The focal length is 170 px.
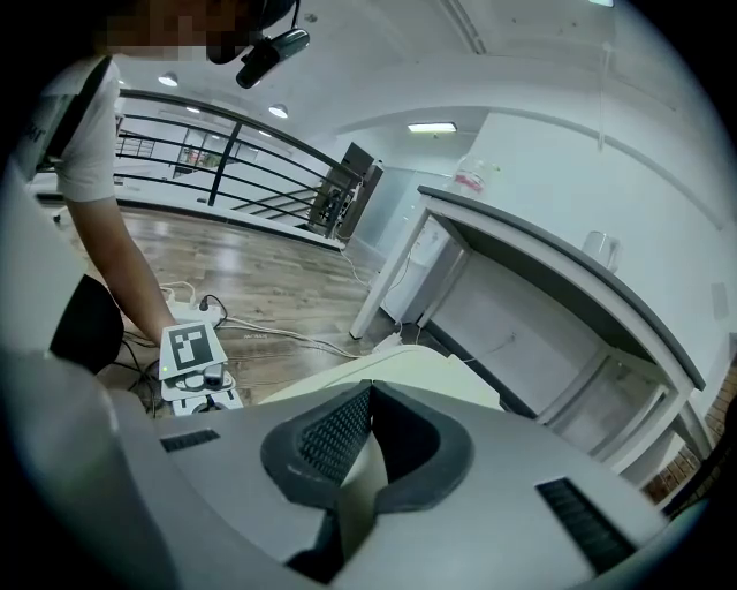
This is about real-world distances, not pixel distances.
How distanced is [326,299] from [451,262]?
909mm

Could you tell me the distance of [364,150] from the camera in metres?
3.872

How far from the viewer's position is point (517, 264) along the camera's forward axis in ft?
2.376

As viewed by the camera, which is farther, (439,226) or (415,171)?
(415,171)

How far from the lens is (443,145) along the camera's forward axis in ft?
10.326

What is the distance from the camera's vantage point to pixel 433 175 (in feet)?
11.268

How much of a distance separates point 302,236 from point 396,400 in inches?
85.87

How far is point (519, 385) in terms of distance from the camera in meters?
0.874

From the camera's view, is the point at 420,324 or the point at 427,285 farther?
the point at 420,324

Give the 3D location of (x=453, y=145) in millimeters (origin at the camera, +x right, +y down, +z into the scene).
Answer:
(1837, -3442, 3002)

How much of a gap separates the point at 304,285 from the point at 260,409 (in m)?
1.108

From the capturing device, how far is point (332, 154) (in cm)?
359.9

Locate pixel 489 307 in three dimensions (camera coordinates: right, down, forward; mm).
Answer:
(812, 70, 1068)

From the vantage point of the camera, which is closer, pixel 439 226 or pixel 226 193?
pixel 439 226

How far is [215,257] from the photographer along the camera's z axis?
2.726 feet

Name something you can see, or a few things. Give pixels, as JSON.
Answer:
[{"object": "white desk", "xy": [553, 278]}]

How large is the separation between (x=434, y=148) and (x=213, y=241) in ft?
15.682

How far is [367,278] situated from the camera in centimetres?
190.1
